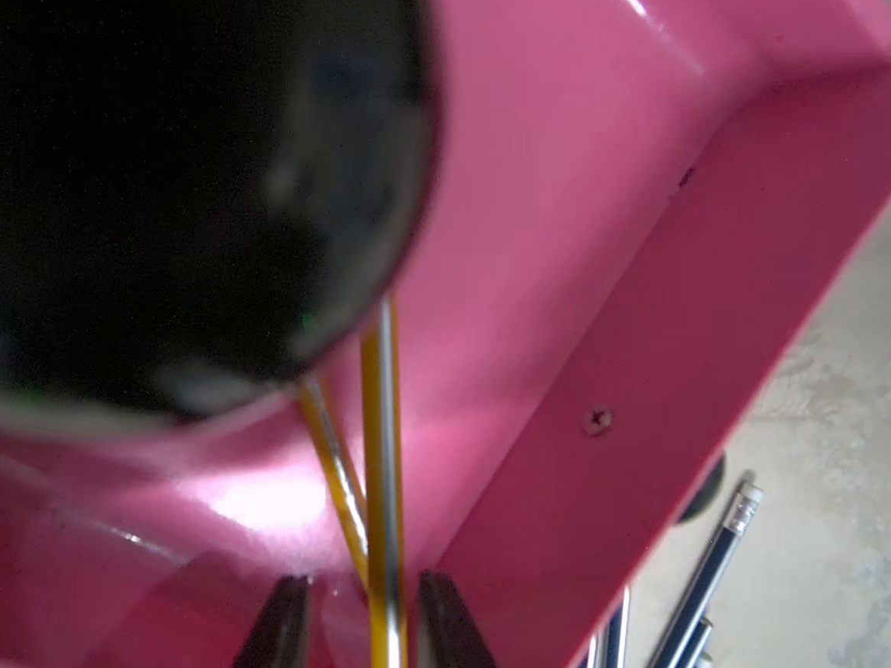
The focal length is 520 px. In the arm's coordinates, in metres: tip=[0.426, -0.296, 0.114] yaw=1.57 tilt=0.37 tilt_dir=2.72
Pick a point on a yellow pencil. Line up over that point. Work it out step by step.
Yellow pencil: pixel (394, 666)
Where the gripper would land: (368, 577)
Error right in the picture: about 0.004 m
Error up in the picture: about -0.016 m
Picture right, in the arm's axes = (cos(yaw), sin(yaw)) = (cos(1.57), sin(1.57)) = (0.001, 1.000)
Picture up, in the arm's axes = (-sin(yaw), cos(yaw)) = (-1.000, 0.001)
Move = error right * picture right + error up * picture up = 0.004 * (0.001, 1.000) + (-0.016) * (-1.000, 0.001) = (0.016, 0.004) m
Target = tip + move = (0.426, -0.296) + (0.016, 0.004) = (0.442, -0.292) m
Length of the move = sqrt(0.016^2 + 0.004^2) = 0.016 m
Lined up before the move (within 0.02 m)? 0.016 < 0.02, so yes
